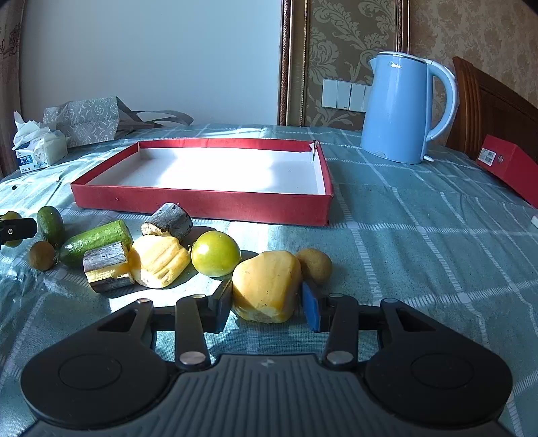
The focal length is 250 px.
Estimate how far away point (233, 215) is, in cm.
24.5
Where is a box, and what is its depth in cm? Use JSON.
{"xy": [251, 179], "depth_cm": 33.2}
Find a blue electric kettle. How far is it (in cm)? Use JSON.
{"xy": [396, 129], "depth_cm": 43.6}
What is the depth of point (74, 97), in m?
0.715
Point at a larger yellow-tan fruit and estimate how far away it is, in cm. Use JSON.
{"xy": [266, 281], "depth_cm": 12.8}
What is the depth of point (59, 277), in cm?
16.5
